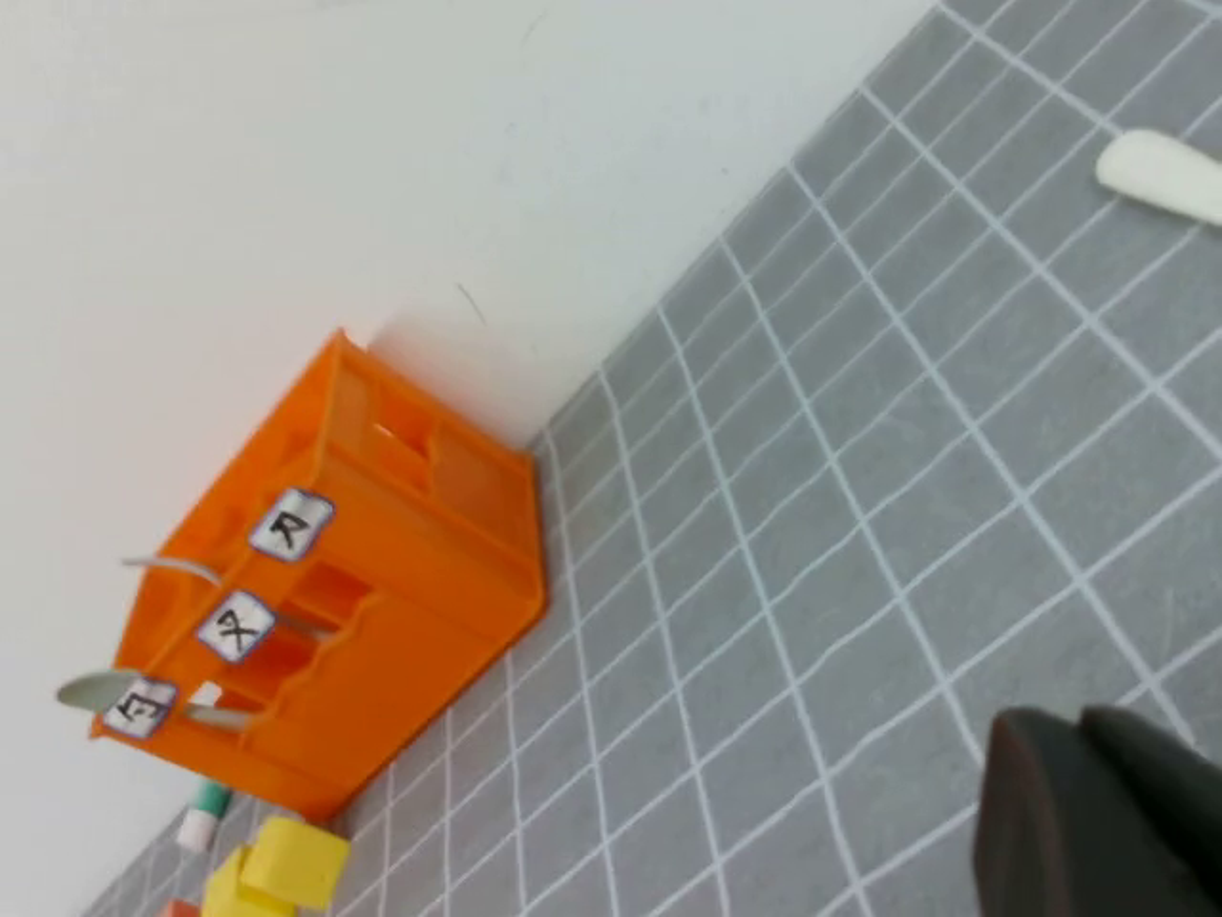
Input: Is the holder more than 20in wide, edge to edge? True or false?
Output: false
